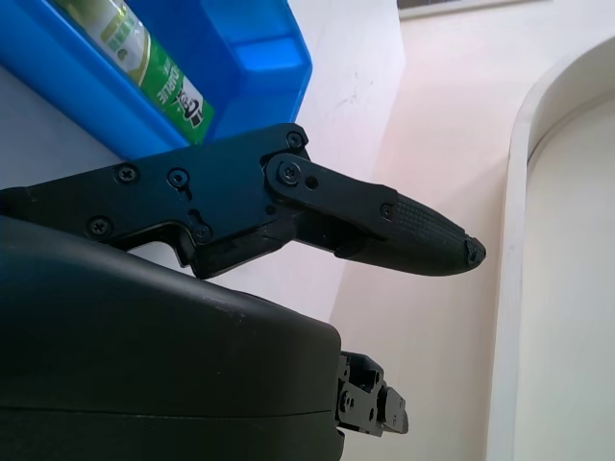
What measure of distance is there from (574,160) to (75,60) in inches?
46.32

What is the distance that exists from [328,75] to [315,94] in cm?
5.4

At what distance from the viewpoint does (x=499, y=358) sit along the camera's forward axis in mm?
686

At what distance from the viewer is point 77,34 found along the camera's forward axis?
153mm

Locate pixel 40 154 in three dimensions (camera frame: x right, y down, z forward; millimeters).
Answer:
(-155, -44, 212)

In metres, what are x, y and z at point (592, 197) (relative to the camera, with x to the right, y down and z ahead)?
(0.693, -0.085, 0.935)

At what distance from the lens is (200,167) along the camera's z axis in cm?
8.8

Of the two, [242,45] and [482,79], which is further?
[482,79]

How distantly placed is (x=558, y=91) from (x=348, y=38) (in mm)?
690

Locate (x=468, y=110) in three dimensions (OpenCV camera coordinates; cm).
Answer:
(46.3, -36.5, 113.8)

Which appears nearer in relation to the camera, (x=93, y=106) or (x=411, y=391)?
(x=93, y=106)

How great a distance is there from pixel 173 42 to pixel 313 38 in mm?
265

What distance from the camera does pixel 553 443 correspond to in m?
0.726

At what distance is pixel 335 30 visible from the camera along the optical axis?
22.21 inches

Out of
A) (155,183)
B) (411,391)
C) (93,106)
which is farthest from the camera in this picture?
(411,391)

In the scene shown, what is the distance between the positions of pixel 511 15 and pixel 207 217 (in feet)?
4.801

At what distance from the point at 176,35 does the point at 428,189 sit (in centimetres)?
90.6

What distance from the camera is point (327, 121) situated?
0.554 m

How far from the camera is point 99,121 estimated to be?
213 millimetres

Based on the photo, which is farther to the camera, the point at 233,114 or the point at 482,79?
the point at 482,79

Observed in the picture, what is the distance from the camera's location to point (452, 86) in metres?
1.194

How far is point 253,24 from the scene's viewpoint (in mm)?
310

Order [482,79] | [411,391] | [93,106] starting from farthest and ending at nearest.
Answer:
[482,79]
[411,391]
[93,106]
